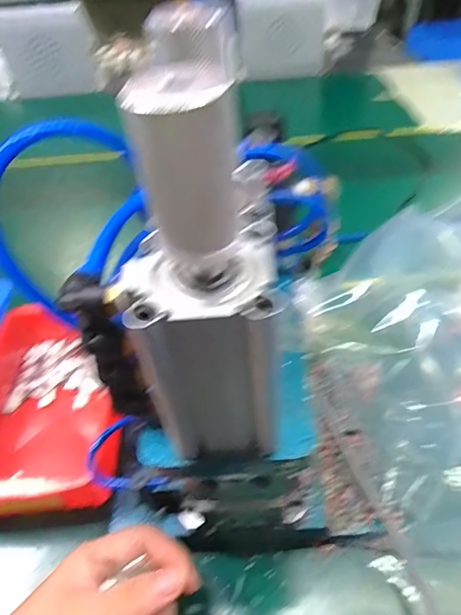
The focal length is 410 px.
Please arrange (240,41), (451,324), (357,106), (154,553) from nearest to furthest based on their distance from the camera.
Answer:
(154,553) → (451,324) → (240,41) → (357,106)

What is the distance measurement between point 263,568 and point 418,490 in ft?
0.452

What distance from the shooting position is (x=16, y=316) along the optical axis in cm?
45.9

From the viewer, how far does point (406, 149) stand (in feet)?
2.680

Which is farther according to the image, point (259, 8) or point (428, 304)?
point (259, 8)

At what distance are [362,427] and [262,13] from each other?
1.078 metres

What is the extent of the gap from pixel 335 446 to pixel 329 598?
10.5cm

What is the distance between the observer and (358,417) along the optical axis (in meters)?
0.394

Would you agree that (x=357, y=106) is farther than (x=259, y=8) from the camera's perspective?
Yes

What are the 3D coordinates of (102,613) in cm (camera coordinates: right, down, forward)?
(-7.1, 17.1, 25.4)

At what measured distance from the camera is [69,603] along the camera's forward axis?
0.847 ft

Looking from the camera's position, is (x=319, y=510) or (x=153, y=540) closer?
(x=153, y=540)

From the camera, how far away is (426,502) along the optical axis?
1.118ft

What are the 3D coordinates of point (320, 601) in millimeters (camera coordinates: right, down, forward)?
(66, 211, 316)

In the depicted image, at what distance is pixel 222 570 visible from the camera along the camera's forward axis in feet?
1.091

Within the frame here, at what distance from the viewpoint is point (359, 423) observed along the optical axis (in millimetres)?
389

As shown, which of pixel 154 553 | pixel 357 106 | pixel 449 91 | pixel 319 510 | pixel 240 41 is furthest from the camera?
pixel 357 106

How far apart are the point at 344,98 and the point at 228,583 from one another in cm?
158.5

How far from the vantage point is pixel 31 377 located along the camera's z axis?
1.502 feet

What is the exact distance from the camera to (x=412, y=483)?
0.348m

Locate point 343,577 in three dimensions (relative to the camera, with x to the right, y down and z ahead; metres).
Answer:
(0.085, 0.200, 0.324)

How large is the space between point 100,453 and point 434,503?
0.294m
